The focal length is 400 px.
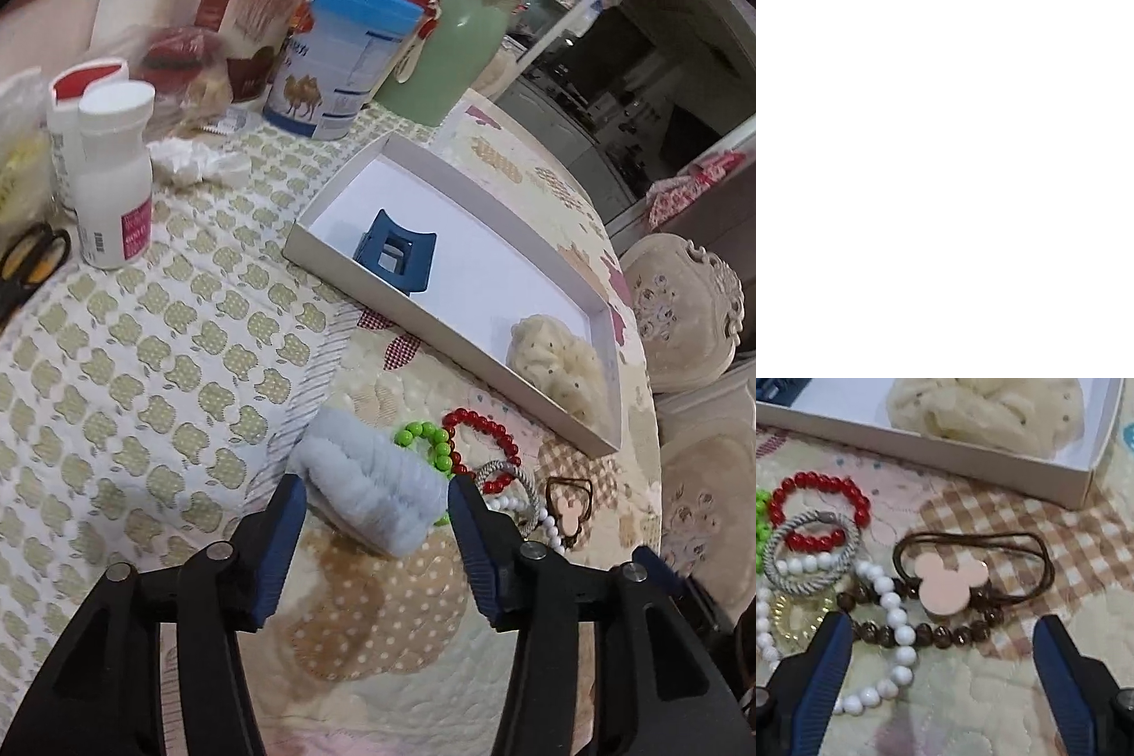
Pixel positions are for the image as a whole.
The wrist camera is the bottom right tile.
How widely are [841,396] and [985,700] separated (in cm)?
25.0

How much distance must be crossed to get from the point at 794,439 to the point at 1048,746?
26.5 centimetres

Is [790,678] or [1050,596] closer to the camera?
[790,678]

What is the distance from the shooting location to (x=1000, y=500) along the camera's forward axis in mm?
226

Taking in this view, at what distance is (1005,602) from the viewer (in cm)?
19.0

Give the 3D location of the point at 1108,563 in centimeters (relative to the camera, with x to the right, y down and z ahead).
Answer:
(8.8, 0.0, 20.0)

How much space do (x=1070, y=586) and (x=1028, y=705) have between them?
0.213ft

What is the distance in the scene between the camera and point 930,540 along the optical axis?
214mm

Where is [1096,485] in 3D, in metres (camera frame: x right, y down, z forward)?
(0.093, -0.048, 0.223)

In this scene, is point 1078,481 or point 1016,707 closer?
point 1016,707

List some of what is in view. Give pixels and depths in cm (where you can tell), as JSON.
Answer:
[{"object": "pink mouse-head hair tie", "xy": [951, 579]}, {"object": "white bead bracelet", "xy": [892, 596]}, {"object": "cream scrunchie", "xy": [989, 403], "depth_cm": 20.7}, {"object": "grey rope hair tie", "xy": [809, 557]}, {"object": "white tray", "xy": [892, 451], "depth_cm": 24.0}, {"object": "brown bead bracelet", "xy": [951, 634]}]

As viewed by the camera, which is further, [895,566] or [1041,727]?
[895,566]

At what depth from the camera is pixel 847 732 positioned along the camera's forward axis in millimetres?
173

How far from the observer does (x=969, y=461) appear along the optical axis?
0.708 feet

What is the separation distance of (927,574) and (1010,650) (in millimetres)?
55

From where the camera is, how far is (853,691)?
183 mm

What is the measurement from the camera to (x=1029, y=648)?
0.606ft

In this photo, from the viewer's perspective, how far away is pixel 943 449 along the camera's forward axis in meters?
0.214
